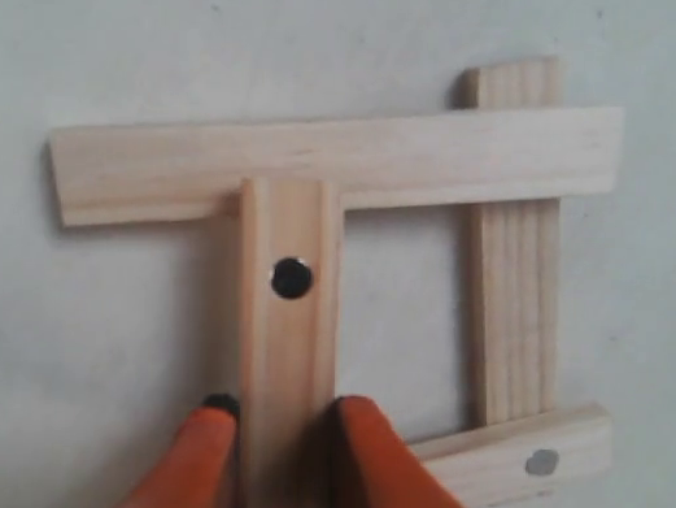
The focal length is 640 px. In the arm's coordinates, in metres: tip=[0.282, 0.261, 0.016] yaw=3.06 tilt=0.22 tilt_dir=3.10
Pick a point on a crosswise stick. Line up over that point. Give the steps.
Crosswise stick: at (332, 164)
Where the gripper would land: (288, 442)
Offset right in the picture ≈ 0.012 m
Offset up in the picture ≈ 0.049 m
Picture right, in the arm's axes = (cos(yaw), sin(yaw)) = (cos(3.06), sin(3.06)) = (-0.997, 0.082)
Picture up, in the arm's axes = (-sin(yaw), cos(yaw)) = (-0.082, -0.997)
Move = offset right × picture right + offset up × picture up = 0.012 × (-0.997, 0.082) + 0.049 × (-0.082, -0.997) = (-0.016, -0.048) m
New position = tip + move = (0.282, 0.261) + (-0.016, -0.048) = (0.266, 0.213) m
Distance to move = √((-0.016)² + (-0.048)²) = 0.051 m
Lined up already (within 0.02 m)? 0.051 ≥ 0.02, so no
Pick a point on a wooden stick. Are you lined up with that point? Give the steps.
Wooden stick: at (291, 312)
Where the gripper would land: (288, 442)
Offset right in the picture ≈ 0.000 m
Offset up in the picture ≈ 0.028 m
Picture right, in the arm's axes = (cos(yaw), sin(yaw)) = (cos(3.06), sin(3.06)) = (-0.997, 0.082)
Picture up, in the arm's axes = (-sin(yaw), cos(yaw)) = (-0.082, -0.997)
Move = offset right × picture right + offset up × picture up = 0.000 × (-0.997, 0.082) + 0.028 × (-0.082, -0.997) = (-0.002, -0.028) m
New position = tip + move = (0.282, 0.261) + (-0.002, -0.028) = (0.280, 0.233) m
Distance to move = √((-0.002)² + (-0.028)²) = 0.028 m
Lined up (within 0.02 m)? 0.028 ≥ 0.02, so no
